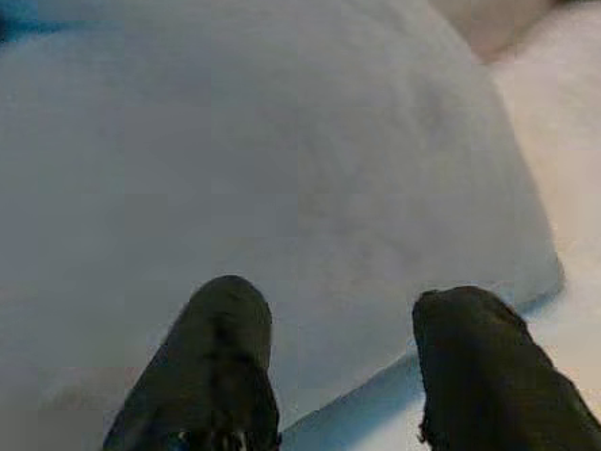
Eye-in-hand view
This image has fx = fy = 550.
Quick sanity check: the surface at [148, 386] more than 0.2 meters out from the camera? no
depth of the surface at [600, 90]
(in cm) Close to 60 centimeters.
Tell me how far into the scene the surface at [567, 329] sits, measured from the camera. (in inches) Its depth is about 12 inches.
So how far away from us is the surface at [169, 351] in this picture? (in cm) The surface at [169, 351] sits about 7 centimeters away.
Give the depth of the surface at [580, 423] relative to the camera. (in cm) Close to 6 centimeters.
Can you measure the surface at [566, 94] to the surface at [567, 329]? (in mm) Close to 372 millimeters.
